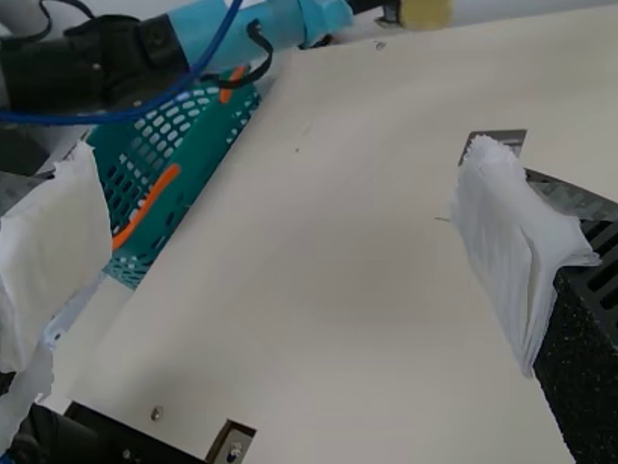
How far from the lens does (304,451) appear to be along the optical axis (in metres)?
0.500

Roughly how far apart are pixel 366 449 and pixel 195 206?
0.430 m

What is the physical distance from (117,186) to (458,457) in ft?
2.393

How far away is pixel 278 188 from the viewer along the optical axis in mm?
734

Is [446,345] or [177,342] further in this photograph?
[177,342]

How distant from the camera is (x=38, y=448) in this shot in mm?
491

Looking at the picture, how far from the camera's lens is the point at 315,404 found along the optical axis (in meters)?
0.524

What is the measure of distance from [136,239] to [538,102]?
1.661ft

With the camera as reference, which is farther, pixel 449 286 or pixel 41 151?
pixel 41 151

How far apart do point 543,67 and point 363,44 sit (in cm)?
29.3

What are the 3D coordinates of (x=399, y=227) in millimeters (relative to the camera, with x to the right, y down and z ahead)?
(92, -5, 600)

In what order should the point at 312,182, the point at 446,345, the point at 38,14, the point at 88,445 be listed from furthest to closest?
the point at 38,14
the point at 312,182
the point at 88,445
the point at 446,345

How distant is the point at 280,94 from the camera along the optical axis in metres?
0.875

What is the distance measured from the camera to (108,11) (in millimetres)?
1154

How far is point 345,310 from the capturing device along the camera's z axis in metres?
0.570

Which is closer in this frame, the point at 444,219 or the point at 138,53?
the point at 138,53

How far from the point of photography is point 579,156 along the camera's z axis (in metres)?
0.547

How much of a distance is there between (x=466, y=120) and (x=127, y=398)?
46.9cm

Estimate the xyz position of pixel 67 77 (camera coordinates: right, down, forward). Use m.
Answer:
(-0.159, -0.101, 0.384)

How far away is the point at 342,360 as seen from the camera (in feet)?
1.764

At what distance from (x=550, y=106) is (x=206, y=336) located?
17.00 inches

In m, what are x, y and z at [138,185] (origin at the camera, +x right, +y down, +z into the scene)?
(-0.290, -0.081, 1.010)

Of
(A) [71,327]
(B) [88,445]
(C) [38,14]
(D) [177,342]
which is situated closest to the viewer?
(B) [88,445]
